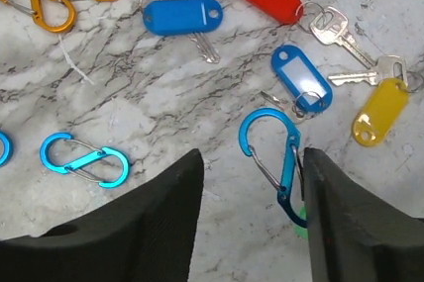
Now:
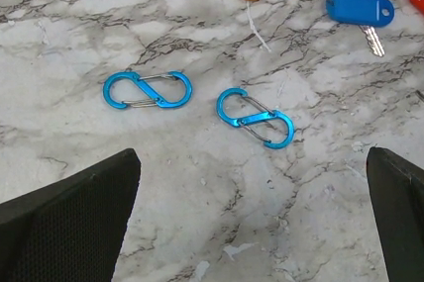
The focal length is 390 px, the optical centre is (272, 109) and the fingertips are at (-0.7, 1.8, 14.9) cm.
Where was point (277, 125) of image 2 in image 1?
[113, 160]
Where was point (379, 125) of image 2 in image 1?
[225, 136]
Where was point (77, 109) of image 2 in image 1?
out of view
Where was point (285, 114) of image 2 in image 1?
[118, 148]
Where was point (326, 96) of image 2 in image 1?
[162, 119]
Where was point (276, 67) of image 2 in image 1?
[103, 99]
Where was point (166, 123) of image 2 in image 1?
out of view
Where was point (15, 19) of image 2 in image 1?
out of view
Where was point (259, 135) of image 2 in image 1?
[95, 175]
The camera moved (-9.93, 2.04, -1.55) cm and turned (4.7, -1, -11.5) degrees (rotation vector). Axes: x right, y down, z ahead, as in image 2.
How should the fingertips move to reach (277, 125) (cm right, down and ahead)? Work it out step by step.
In image 1: (113, 160)
Lens distortion: small
Without the rotation = (113, 160) rotated by (-4.7, 1, 11.5) degrees = (109, 160)
Parallax in x = 109 − 277 = -168 px
Pixels from centre = 109 − 272 = -163 px
Depth = (focal length × move right − pixels from centre × move ahead) ÷ parallax = (390 × (-9.93) − (-163) × (-1.55)) ÷ (-168) = (-3872.7 − 252.65) ÷ (-168) = -4125.35 ÷ (-168) = 24.6 cm
Right of the camera = (x − centre x) × depth ÷ focal length = (277 − 272) × 24.6 ÷ 390 = 0.3 cm
Down from the camera = (y − centre y) × depth ÷ focal length = (125 − 109) × 24.6 ÷ 390 = 1.0 cm
Offset = (right, down, depth) − fingertips = (0.3, 1.0, 24.6) − (-0.7, 1.8, 14.9) = (1.0, -0.8, 9.7) cm
Between the fingers? no
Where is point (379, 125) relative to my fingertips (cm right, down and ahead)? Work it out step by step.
In image 1: (225, 136)
Lens distortion: small
Without the rotation = (225, 136) rotated by (-4.7, 1, 11.5) degrees = (224, 159)
Parallax in x = 224 − 379 = -155 px
Pixels from centre = 224 − 272 = -48 px
Depth = (focal length × move right − pixels from centre × move ahead) ÷ parallax = (390 × (-9.93) − (-48) × (-1.55)) ÷ (-155) = (-3872.7 − 74.4) ÷ (-155) = -3947.1 ÷ (-155) = 25.5 cm
Right of the camera = (x − centre x) × depth ÷ focal length = (379 − 272) × 25.5 ÷ 390 = 7.0 cm
Down from the camera = (y − centre y) × depth ÷ focal length = (125 − 109) × 25.5 ÷ 390 = 1.0 cm
Offset = (right, down, depth) − fingertips = (7.0, 1.0, 25.5) − (-0.7, 1.8, 14.9) = (7.7, -0.8, 10.6) cm
Between the fingers? no
